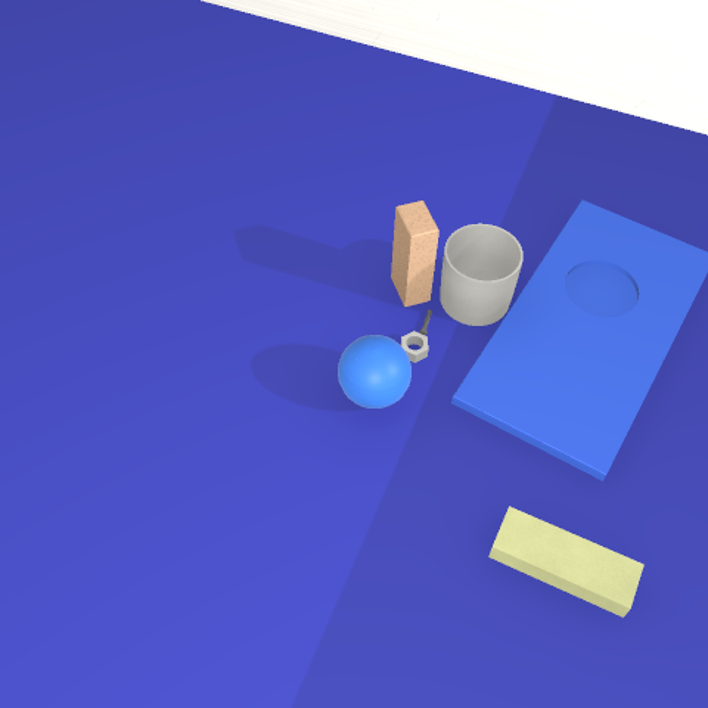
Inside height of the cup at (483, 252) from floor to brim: 0.04 m
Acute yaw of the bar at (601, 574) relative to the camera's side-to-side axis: 26°
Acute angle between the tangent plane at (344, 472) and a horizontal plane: 0°
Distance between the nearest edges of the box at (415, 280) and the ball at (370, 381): 0.05 m
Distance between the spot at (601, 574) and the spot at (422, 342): 0.17 m
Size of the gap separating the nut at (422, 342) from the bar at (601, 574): 0.11 m
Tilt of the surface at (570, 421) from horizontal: 0°
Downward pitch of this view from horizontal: 55°
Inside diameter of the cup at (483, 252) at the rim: 0.04 m
